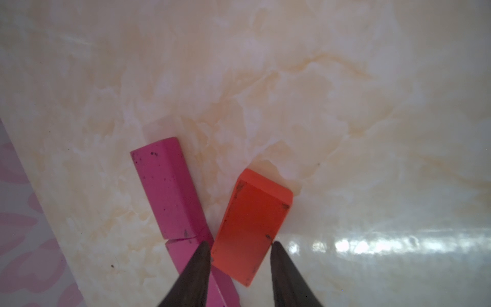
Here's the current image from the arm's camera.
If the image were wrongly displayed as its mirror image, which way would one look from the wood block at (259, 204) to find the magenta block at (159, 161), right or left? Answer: Right.
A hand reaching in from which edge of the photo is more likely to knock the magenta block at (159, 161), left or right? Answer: Left.
